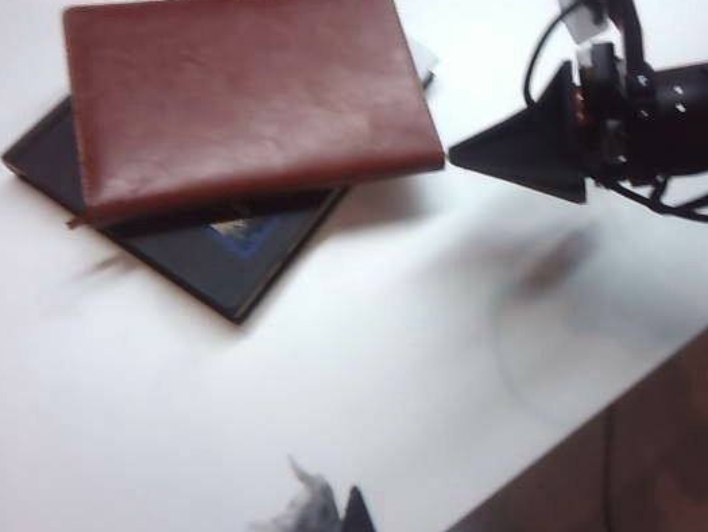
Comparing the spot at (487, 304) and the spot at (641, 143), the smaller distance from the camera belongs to the spot at (641, 143).
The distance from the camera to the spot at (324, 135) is sixteen inches.
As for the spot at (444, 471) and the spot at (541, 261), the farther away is the spot at (541, 261).
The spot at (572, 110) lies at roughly twelve inches from the camera.
